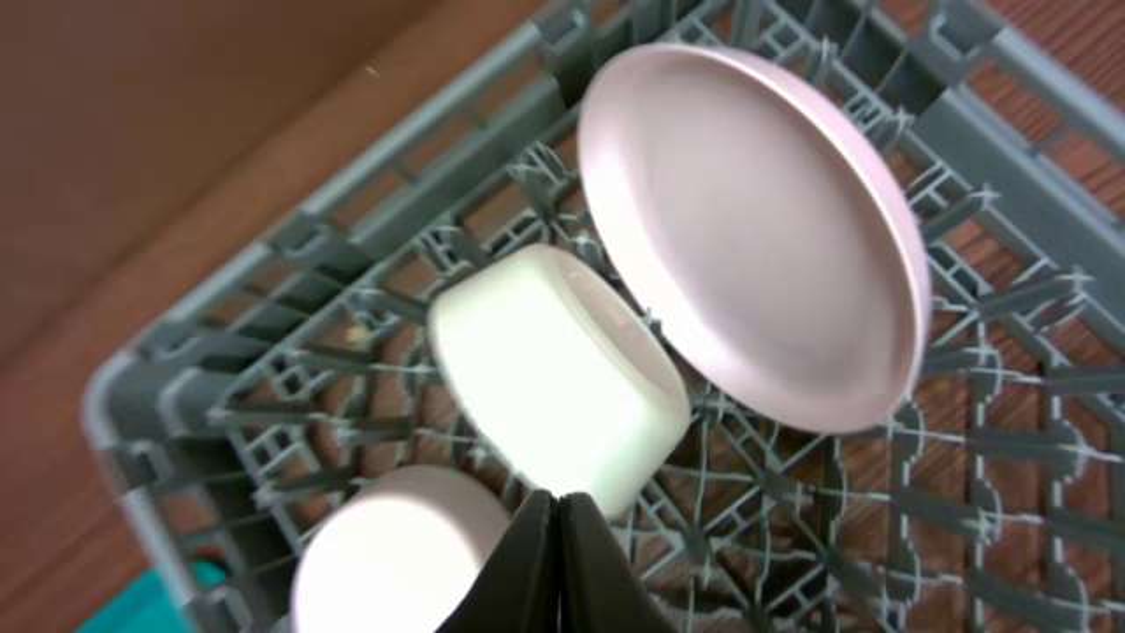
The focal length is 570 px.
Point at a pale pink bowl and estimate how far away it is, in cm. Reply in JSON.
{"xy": [751, 211], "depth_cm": 23.9}
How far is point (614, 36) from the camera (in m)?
0.330
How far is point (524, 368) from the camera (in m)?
0.192
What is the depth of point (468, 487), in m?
0.308
